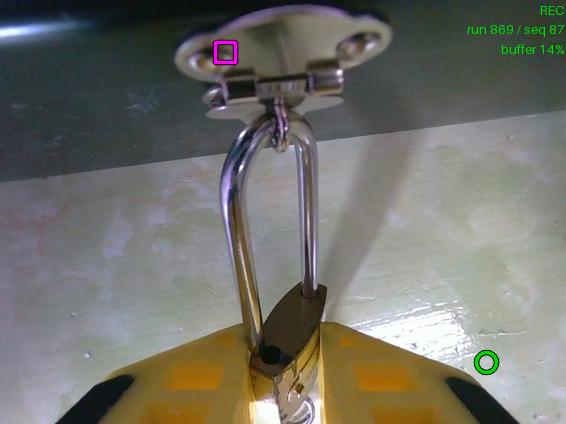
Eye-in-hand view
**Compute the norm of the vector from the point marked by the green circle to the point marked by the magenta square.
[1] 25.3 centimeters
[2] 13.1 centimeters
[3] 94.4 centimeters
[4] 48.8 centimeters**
2

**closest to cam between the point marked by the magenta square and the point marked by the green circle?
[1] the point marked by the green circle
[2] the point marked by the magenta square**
2

